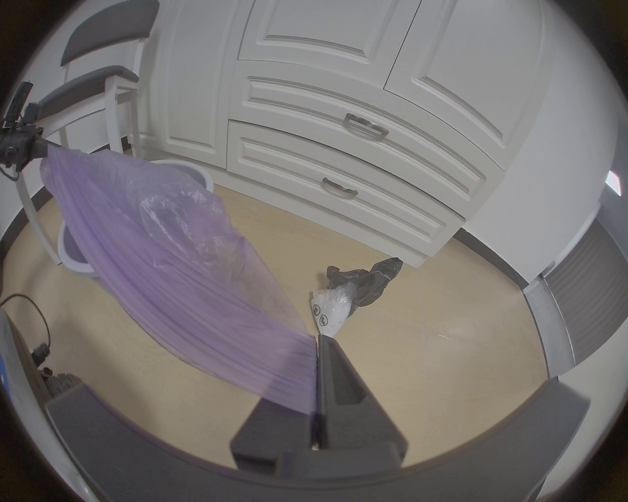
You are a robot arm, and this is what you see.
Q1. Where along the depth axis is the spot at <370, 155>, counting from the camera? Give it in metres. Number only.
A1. 0.389

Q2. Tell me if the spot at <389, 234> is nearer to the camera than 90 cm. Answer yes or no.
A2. yes

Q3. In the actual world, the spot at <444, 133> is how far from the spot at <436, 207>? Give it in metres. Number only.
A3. 0.206

